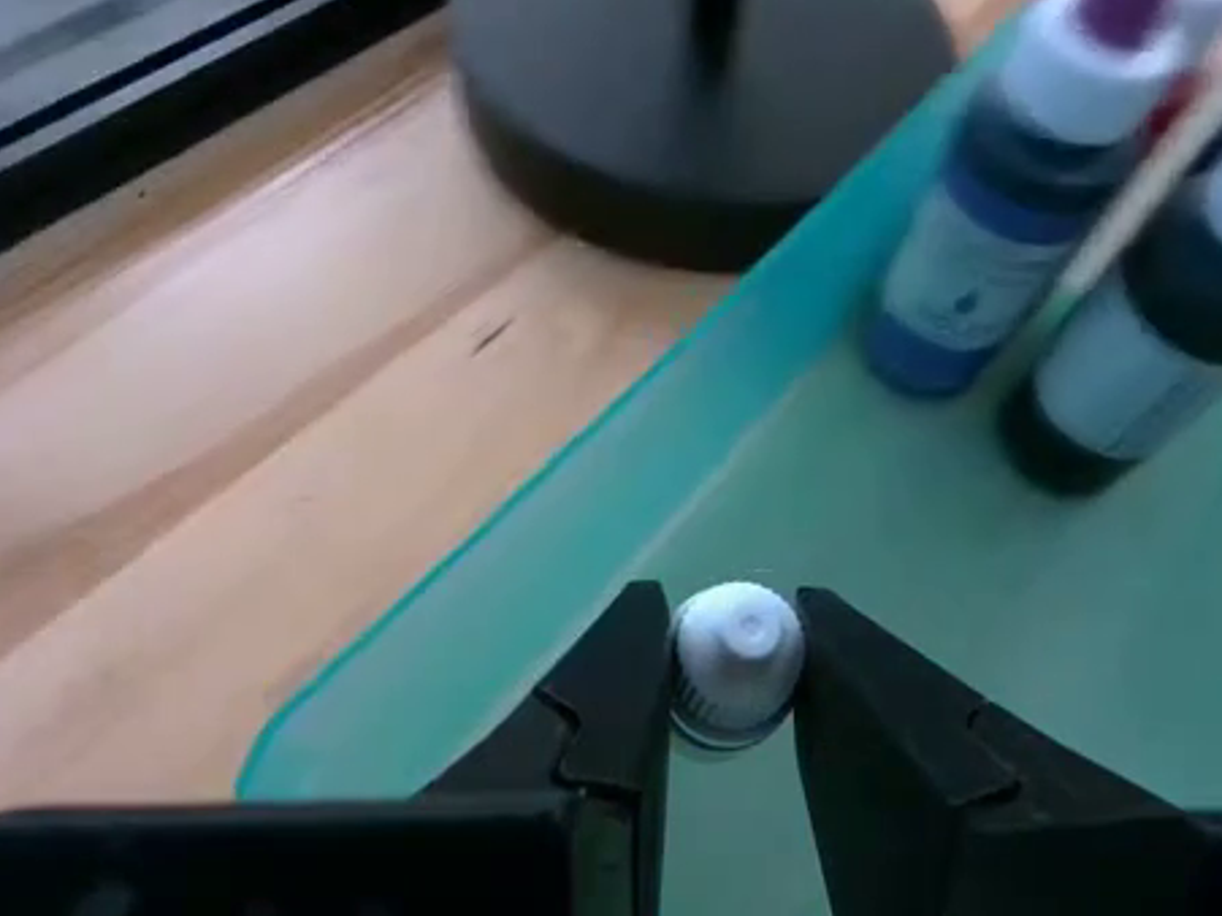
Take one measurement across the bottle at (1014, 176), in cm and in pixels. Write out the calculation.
Real size ≈ 3.4 cm
Edge pixels: (951, 136), (1091, 225)
Apparent size = √((1091 − 951)² + (225 − 136)²) = 166 px
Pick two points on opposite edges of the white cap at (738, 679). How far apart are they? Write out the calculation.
Real size ≈ 1.8 cm
Edge pixels: (736, 747), (741, 584)
Apparent size = √((741 − 736)² + (747 − 584)²) = 163 px
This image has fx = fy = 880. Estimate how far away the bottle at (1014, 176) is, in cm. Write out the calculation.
Depth = focal length × real size / apparent size = 880 × 3.4 / 166 = 18.0 cm
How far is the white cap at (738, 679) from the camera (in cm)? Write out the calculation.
Depth = focal length × real size / apparent size = 880 × 1.8 / 163 = 9.7 cm
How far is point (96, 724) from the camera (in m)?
0.174
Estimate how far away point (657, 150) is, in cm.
23.2
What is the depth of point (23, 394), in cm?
20.7
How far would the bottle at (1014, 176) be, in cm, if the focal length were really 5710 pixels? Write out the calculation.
Depth = focal length × real size / apparent size = 5710 × 3.4 / 166 = 117.0 cm
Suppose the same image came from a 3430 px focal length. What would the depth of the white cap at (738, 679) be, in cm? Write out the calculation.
Depth = focal length × real size / apparent size = 3430 × 1.8 / 163 = 37.9 cm
